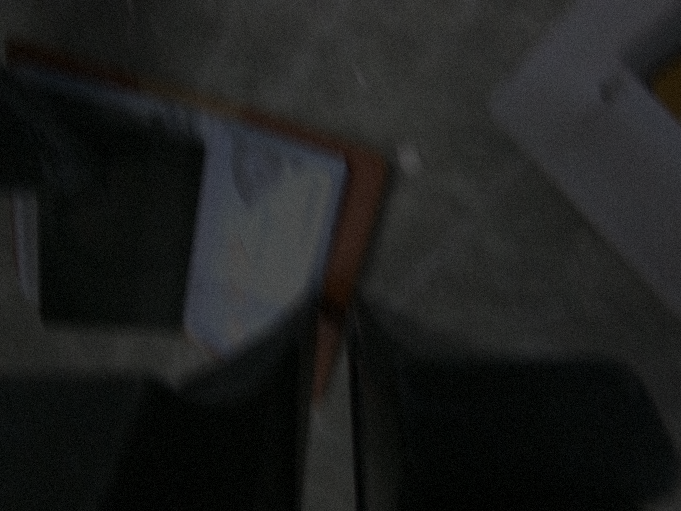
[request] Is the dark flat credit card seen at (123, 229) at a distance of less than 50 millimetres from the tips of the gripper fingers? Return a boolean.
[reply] False
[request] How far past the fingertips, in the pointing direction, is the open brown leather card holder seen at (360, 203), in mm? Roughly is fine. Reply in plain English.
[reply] The open brown leather card holder seen at (360, 203) is 17 millimetres ahead.
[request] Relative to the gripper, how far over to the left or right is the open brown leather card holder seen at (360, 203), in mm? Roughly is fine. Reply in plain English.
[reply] It's 7 millimetres right.
